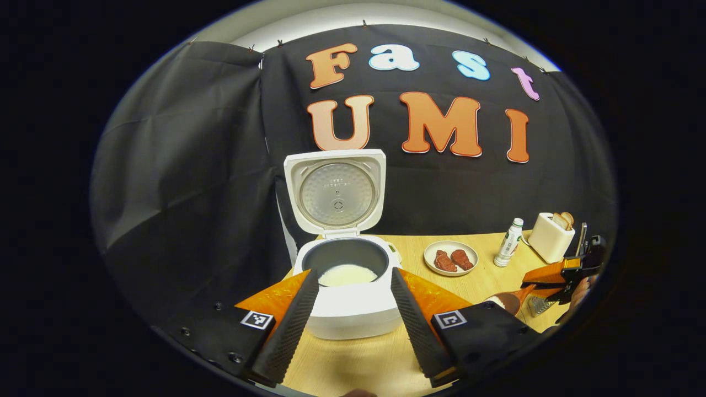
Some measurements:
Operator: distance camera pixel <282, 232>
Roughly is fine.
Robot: Around 104 centimetres.
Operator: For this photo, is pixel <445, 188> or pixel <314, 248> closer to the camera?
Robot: Pixel <314, 248>.
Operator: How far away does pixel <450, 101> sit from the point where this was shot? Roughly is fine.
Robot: Around 52 centimetres.
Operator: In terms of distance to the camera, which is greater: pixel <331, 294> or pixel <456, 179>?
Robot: Pixel <456, 179>.
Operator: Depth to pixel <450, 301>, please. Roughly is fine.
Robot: Around 8 centimetres.
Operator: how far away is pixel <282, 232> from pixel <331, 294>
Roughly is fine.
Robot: Around 87 centimetres.
